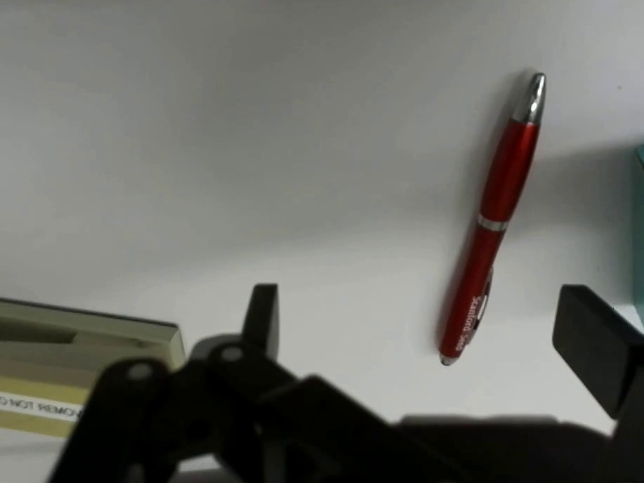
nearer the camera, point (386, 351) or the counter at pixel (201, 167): The counter at pixel (201, 167).
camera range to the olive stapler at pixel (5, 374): 0.242 m.
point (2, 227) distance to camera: 0.263 m.
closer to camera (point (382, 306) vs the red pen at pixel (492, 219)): The red pen at pixel (492, 219).
